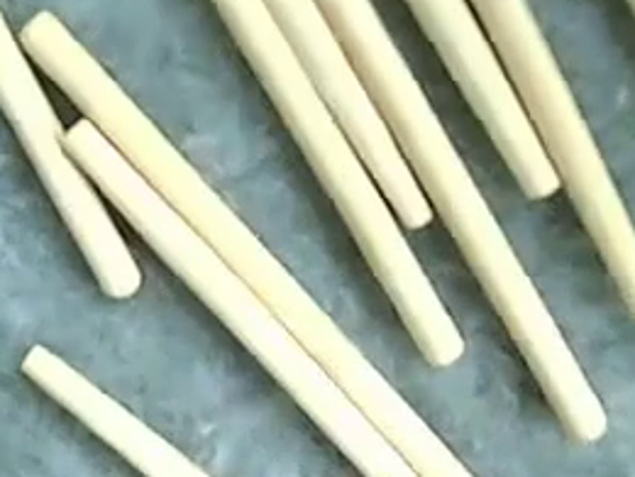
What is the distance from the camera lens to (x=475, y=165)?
15.1 centimetres

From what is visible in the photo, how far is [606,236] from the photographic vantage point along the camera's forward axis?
0.151 m

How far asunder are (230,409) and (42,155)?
0.146 ft

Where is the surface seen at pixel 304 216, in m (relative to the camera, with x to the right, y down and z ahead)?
(-0.002, -0.003, 0.150)

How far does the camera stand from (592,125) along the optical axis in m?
0.150

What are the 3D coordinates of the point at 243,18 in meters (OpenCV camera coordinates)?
(-0.010, -0.028, 0.142)

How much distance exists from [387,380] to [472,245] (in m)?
0.023

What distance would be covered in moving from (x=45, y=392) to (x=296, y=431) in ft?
0.120

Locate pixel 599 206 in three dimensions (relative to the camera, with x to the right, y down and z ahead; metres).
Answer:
(0.037, -0.004, 0.149)

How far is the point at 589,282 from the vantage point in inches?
6.10

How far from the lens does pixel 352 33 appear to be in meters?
0.143

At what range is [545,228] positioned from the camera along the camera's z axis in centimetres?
15.3

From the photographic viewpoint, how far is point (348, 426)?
154mm

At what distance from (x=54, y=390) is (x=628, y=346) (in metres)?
0.081

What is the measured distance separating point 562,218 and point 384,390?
0.111 ft

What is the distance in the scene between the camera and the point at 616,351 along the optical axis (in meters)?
0.157

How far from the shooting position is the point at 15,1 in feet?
0.463

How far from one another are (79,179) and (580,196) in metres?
0.066
